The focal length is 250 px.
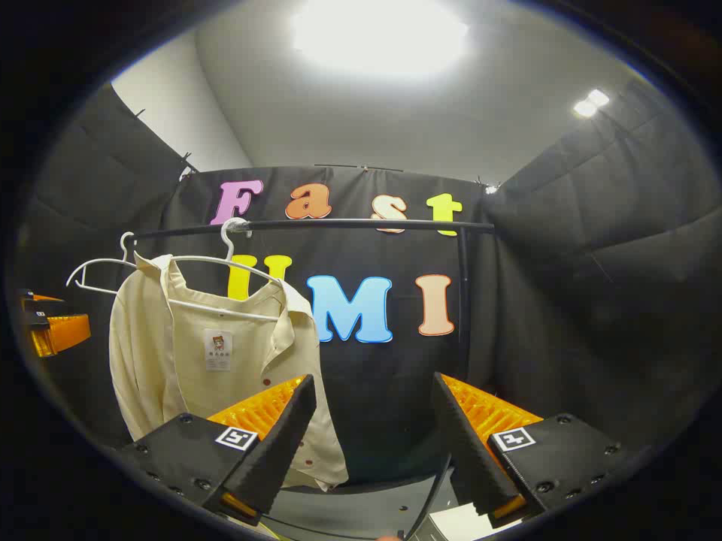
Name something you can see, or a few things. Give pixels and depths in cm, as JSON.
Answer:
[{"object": "shirt", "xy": [210, 361], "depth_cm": 34.5}]

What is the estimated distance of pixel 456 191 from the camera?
1242 mm

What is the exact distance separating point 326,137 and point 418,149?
3.426 ft

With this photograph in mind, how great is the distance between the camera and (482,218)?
1167 millimetres

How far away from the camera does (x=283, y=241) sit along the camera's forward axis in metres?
1.050

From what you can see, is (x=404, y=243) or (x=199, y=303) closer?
(x=199, y=303)

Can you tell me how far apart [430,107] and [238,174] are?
1862 millimetres

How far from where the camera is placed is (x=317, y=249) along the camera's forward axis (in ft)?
3.408

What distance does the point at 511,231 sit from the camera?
915 mm

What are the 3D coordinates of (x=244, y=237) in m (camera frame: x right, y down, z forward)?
(-0.560, -0.183, 1.045)

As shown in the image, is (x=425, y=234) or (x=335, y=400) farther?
(x=425, y=234)

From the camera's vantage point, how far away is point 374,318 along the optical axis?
936mm

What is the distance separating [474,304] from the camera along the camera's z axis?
978mm

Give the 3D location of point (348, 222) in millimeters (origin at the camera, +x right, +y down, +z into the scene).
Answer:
(-21, -90, 394)

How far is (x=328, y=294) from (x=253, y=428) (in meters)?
0.887

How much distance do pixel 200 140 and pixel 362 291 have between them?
7.591 ft

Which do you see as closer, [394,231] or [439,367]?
[439,367]

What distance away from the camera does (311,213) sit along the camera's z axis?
1102mm
